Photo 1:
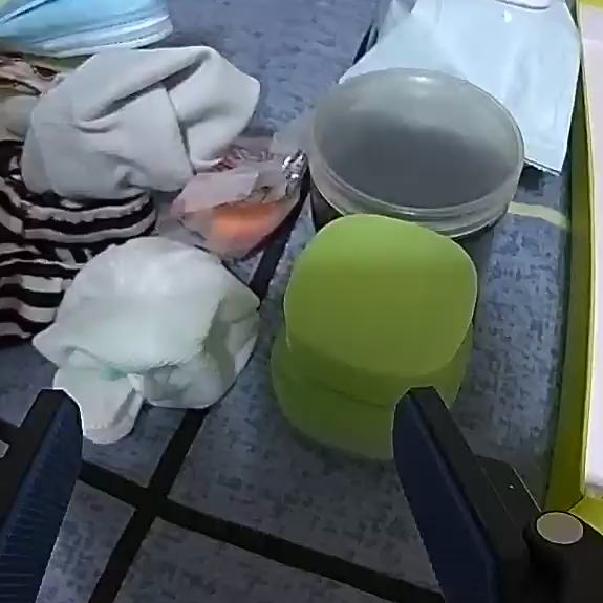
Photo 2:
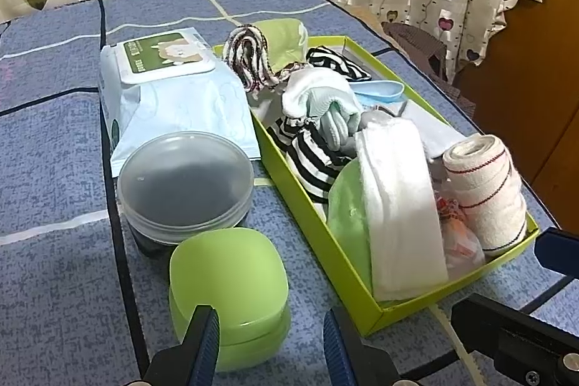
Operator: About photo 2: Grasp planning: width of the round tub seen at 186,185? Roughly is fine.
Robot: 71 mm.
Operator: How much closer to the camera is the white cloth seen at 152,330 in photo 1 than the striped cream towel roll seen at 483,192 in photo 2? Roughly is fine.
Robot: 31 mm.
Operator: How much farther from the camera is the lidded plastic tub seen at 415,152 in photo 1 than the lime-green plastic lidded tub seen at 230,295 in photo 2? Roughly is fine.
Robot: 46 mm.
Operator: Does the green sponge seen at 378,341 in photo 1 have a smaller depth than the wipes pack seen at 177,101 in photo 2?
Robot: Yes.
